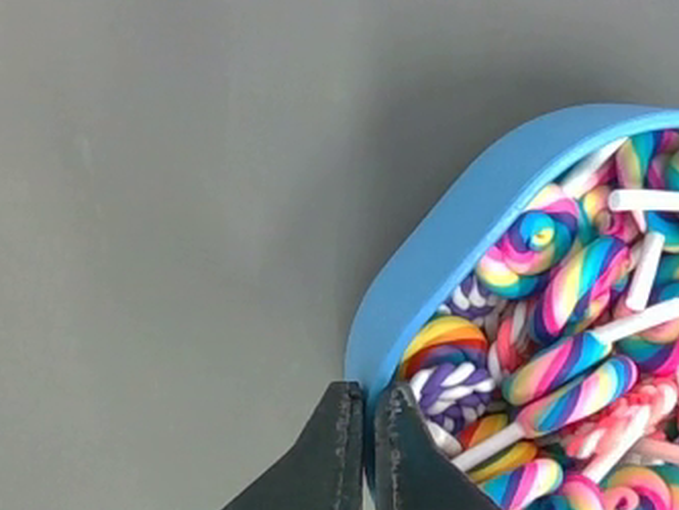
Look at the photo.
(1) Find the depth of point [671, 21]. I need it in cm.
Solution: 17.2 cm
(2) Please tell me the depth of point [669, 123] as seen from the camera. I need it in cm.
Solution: 13.8 cm
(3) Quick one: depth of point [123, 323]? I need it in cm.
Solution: 17.1 cm
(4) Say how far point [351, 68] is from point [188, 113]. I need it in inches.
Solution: 1.4 in
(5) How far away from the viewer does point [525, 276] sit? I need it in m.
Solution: 0.148 m
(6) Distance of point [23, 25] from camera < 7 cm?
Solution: No
